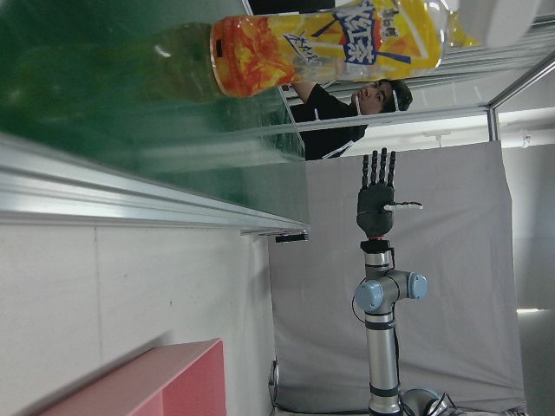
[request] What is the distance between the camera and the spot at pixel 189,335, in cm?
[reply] Approx. 74.9 centimeters.
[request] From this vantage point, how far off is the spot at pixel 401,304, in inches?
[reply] Approx. 59.7 inches.
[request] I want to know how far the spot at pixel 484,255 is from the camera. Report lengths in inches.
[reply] Approx. 58.7 inches.
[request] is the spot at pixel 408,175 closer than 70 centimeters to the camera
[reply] No.
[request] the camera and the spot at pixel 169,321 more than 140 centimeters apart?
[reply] No.
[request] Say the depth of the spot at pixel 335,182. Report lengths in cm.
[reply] Approx. 158.3 centimeters.
